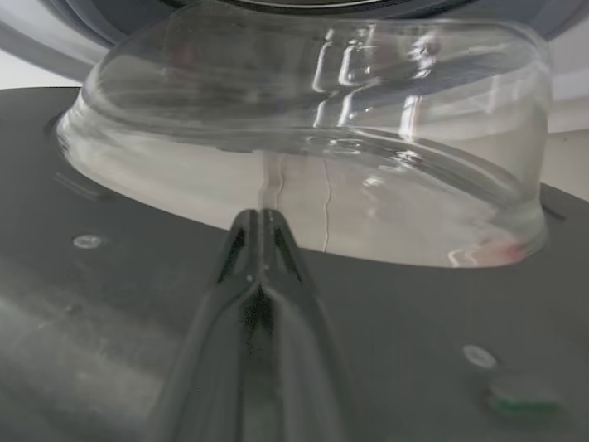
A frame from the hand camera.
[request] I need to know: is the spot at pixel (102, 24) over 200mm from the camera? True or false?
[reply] true
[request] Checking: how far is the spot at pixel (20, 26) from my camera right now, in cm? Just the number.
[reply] 29.3
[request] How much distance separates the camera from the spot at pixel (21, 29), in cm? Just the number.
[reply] 29.6
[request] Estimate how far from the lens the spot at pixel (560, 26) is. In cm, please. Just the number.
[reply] 27.9
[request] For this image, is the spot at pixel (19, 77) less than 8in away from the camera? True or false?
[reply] false
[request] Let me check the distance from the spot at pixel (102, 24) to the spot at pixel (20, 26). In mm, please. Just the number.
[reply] 69
